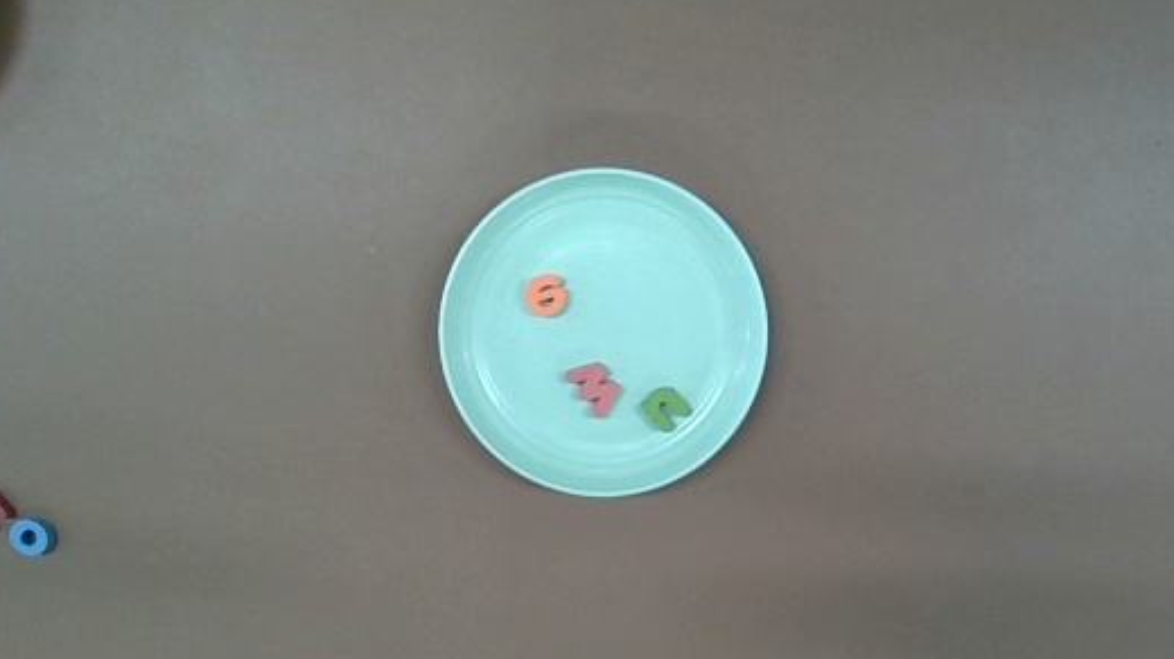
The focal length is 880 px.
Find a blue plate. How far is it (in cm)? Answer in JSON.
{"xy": [664, 310], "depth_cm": 54.3}
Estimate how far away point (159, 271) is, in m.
0.55
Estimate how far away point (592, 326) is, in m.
0.55
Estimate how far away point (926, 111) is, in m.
0.53
